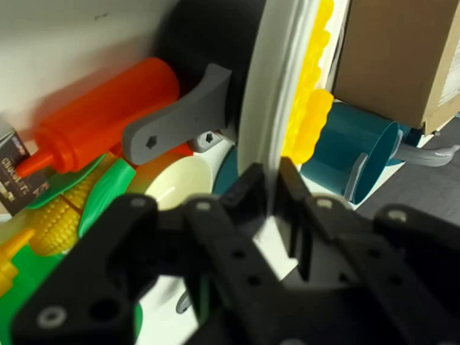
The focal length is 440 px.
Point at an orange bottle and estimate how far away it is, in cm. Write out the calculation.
Pixel: (79, 131)
Opposite edges: (18, 174), (170, 68)
Size in the image = √((170 − 18)² + (174 − 68)²) = 185 px
Physical size ≈ 11.4 cm
Depth = focal length × physical size / size in the image = 440 × 11.4 / 185 = 27.1 cm
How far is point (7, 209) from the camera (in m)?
0.253
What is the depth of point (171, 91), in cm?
28.8
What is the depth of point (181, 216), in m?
0.129
